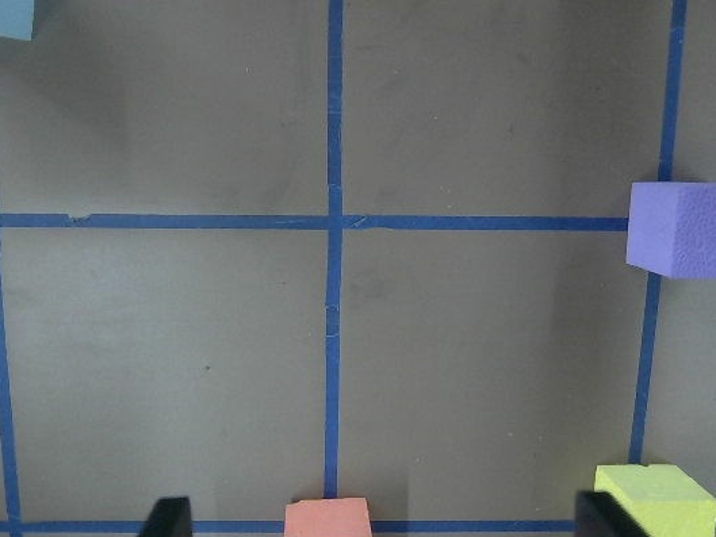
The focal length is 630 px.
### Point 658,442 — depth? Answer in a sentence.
The range from the camera to point 658,442 is 19.1 in.

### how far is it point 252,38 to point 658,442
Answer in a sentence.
The estimated distance from point 658,442 to point 252,38 is 16.6 in.

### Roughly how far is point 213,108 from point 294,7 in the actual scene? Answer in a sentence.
Point 294,7 lies at a distance from point 213,108 of about 3.4 in.

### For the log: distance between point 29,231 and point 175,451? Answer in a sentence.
The estimated distance from point 175,451 to point 29,231 is 7.5 in.

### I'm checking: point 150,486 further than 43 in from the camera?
No.

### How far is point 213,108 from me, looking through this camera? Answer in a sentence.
In camera coordinates, point 213,108 has a depth of 17.0 in.

